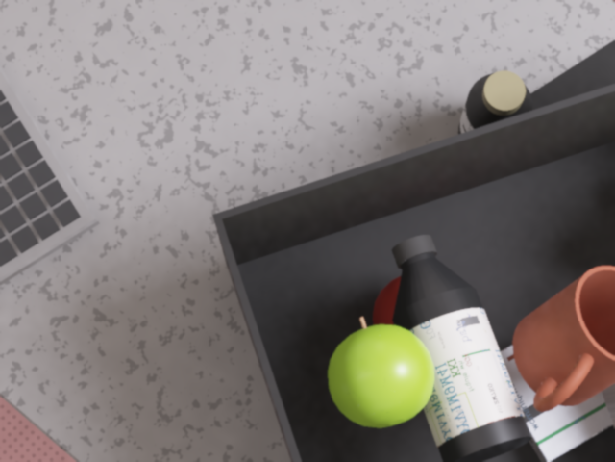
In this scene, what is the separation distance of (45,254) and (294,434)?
9.38 inches

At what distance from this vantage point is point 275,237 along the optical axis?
1222mm

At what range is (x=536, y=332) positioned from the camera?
3.699ft

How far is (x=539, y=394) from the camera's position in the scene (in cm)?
111.2

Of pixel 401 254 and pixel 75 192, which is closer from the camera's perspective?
pixel 401 254

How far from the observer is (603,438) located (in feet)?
4.083

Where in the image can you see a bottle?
(459, 357)

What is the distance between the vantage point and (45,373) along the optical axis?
4.140 ft

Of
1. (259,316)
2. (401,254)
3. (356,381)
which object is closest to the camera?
(356,381)

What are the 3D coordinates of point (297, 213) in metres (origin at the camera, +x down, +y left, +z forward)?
(-0.013, 0.007, 1.169)

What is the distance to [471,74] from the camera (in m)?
1.311

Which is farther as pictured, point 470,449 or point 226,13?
point 226,13

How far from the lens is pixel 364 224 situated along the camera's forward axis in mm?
1281

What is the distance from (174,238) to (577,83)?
0.344 metres

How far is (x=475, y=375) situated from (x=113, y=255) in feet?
1.067

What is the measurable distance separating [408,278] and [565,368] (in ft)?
0.413

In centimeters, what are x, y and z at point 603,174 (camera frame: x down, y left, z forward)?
(-4.4, -23.3, 128.8)

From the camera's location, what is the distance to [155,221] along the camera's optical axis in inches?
50.67
